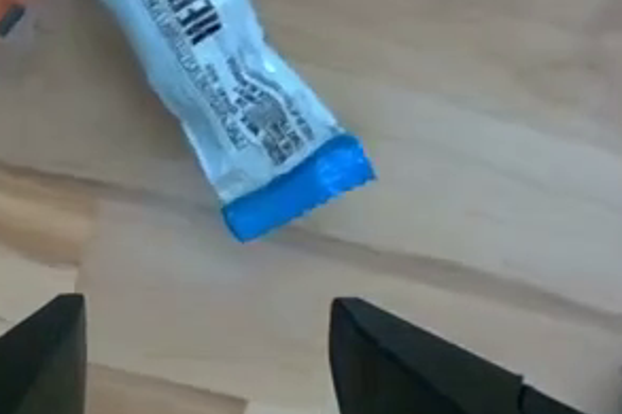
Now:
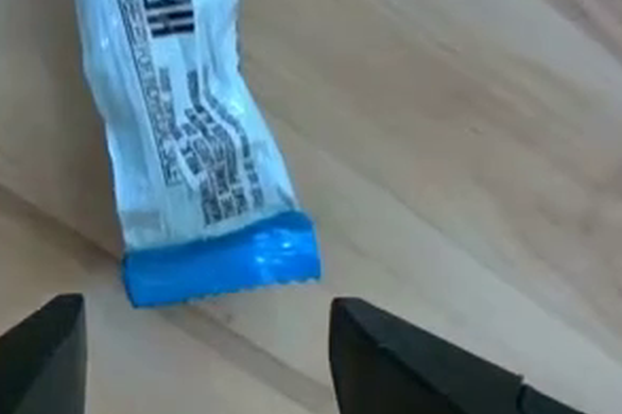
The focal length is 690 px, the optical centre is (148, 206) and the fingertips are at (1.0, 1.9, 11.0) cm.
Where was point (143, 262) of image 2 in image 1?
[238, 208]
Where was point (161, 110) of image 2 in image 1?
[216, 97]
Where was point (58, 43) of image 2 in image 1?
[123, 69]
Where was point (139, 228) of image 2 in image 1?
[228, 185]
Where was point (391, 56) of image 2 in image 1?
out of view
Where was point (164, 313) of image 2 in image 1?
[265, 237]
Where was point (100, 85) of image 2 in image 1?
[167, 94]
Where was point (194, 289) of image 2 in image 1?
[282, 216]
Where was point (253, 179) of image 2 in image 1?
[301, 121]
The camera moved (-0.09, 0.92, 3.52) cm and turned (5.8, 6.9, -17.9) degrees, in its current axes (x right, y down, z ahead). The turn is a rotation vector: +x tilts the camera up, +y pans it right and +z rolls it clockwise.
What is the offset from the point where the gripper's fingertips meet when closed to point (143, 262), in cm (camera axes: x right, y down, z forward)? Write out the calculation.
In image 1: (238, 208)
Lens distortion: small
With the camera's turn undone = (238, 208) rotated by (-5.8, -6.9, 17.9) degrees = (140, 292)
Parallax in y = 292 - 262 = 30 px
Pixels from centre = 292 - 206 = 86 px
Depth = (focal length × move down - pixels from centre × move ahead) / parallax = (690 × 0.92 - 86 × 3.52) / 30 = (634.8 - 302.72) / 30 = 332.08 / 30 = 11.1 cm
Right of the camera = (x - centre x) × depth / focal length = (143 - 148) × 11.1 / 690 = -0.1 cm
Down from the camera = (y - centre y) × depth / focal length = (262 - 206) × 11.1 / 690 = 0.9 cm
From the fingertips = (right, down, depth) - fingertips = (-0.1, 0.9, 11.1) - (1.0, 1.9, 11.0) = (-1.1, -1.0, 0.1) cm
Between the fingers? yes
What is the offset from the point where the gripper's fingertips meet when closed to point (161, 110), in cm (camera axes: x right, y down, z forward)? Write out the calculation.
In image 1: (216, 97)
Lens distortion: small
With the camera's turn undone = (216, 97) rotated by (-5.8, -6.9, 17.9) degrees = (153, 180)
Parallax in y = 180 - 110 = 70 px
Pixels from centre = 180 - 206 = -26 px
Depth = (focal length × move down - pixels from centre × move ahead) / parallax = (690 × 0.92 - (-26) × 3.52) / 70 = (634.8 - (-91.52)) / 70 = 726.32 / 70 = 10.4 cm
Right of the camera = (x - centre x) × depth / focal length = (161 - 148) × 10.4 / 690 = 0.2 cm
Down from the camera = (y - centre y) × depth / focal length = (110 - 206) × 10.4 / 690 = -1.4 cm
From the fingertips = (right, down, depth) - fingertips = (0.2, -1.4, 10.4) - (1.0, 1.9, 11.0) = (-0.8, -3.3, -0.6) cm
Between the fingers? no
